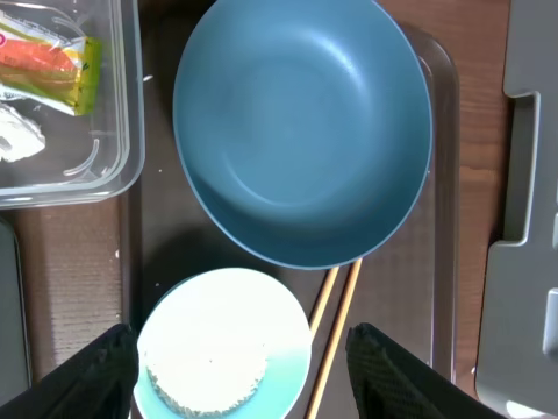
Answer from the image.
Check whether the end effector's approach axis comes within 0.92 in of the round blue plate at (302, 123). no
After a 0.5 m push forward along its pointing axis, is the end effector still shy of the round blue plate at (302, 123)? no
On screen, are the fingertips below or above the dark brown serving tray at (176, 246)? The fingertips appear below the dark brown serving tray at (176, 246) in the 2D image.
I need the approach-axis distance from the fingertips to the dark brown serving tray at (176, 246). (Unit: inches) Something like 6.4 in.
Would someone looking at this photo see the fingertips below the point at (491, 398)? No.
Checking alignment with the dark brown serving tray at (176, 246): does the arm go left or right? The dark brown serving tray at (176, 246)? left.
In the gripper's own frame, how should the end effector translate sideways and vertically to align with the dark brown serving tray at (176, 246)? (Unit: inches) Move the gripper 1.8 in left and 2.8 in down.
